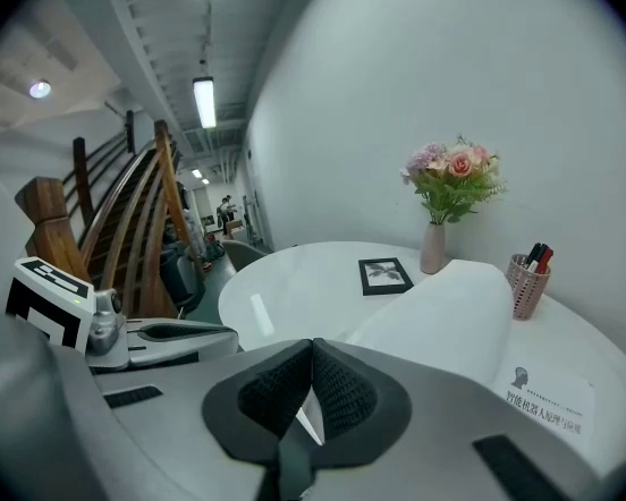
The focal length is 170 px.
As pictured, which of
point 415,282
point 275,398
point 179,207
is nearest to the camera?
point 275,398

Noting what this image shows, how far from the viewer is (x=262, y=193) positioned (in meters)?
2.486

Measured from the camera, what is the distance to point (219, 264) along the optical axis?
291.9cm

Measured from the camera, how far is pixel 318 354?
94 millimetres

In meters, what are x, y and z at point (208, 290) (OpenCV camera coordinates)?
(-1.431, 0.542, 2.091)

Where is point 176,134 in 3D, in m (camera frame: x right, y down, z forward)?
(-2.346, -2.037, 2.184)

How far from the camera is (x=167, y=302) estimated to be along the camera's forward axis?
1.205 metres

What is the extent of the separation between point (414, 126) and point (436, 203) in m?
0.297

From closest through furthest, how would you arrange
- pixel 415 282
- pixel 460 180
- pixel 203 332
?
pixel 203 332 < pixel 460 180 < pixel 415 282

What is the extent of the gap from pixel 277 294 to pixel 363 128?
0.688m

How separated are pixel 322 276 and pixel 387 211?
1.213 feet

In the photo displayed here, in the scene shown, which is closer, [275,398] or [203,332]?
[275,398]

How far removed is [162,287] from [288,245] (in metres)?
1.327

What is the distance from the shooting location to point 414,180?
359 millimetres

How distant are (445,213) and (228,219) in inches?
166.92

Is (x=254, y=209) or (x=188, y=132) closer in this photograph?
(x=188, y=132)

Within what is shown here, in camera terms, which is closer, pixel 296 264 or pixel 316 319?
pixel 316 319

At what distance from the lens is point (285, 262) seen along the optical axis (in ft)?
1.999

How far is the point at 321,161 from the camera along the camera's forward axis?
3.009ft

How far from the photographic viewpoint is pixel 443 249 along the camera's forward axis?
36.4 cm

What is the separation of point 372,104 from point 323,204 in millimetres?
597

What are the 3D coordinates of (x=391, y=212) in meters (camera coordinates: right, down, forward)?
(0.295, -0.143, 0.606)

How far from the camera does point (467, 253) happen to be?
0.394 metres
